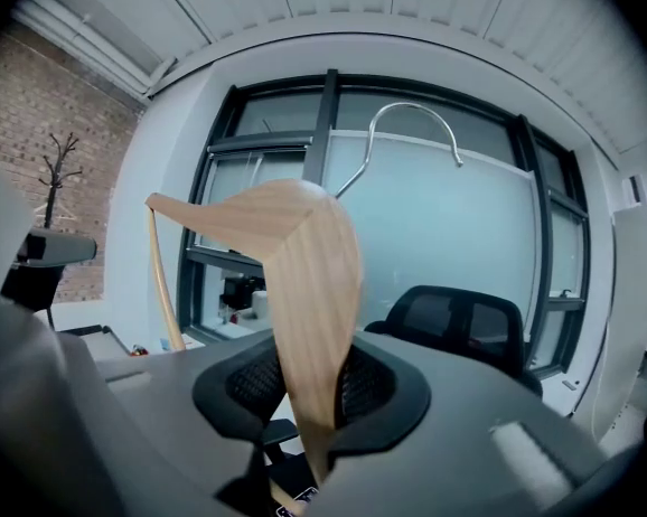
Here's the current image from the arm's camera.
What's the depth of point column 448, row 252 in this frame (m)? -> 0.869 meters
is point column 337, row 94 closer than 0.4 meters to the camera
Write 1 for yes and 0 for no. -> 0
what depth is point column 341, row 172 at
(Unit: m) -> 0.949 meters
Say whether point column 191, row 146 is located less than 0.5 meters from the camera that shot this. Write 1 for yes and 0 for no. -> 0
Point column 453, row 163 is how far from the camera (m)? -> 0.842 meters
